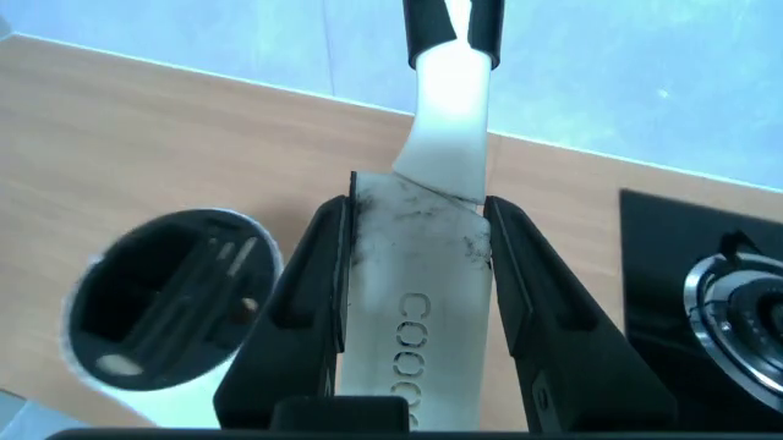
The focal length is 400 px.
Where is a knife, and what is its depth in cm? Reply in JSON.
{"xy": [421, 281], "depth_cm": 13.6}
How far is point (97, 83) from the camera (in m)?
0.833
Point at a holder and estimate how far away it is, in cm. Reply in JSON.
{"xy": [166, 311], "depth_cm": 29.2}
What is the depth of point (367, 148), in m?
0.697
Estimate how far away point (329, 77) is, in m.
0.705
